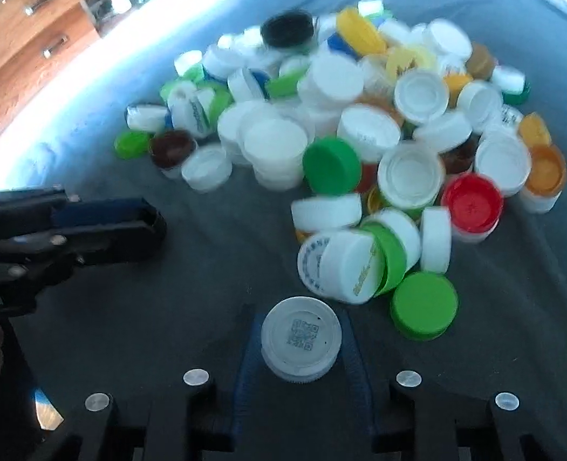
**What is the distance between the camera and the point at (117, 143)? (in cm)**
23.6 centimeters

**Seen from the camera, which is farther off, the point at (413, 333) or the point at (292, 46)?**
The point at (292, 46)

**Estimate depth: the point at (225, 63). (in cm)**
21.7 centimeters

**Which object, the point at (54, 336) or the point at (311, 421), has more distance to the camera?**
The point at (54, 336)

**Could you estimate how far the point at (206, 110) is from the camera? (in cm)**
20.4 centimeters

